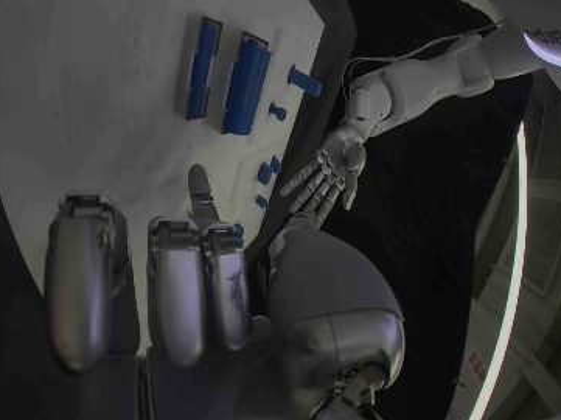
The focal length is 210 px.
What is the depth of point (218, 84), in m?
0.158
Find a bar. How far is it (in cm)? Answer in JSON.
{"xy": [201, 67], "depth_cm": 13.2}
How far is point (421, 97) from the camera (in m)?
0.382
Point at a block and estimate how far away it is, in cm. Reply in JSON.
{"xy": [247, 83], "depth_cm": 16.0}
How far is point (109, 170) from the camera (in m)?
0.118
